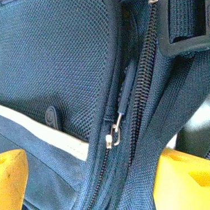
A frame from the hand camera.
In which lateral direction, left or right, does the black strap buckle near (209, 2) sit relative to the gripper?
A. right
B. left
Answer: A
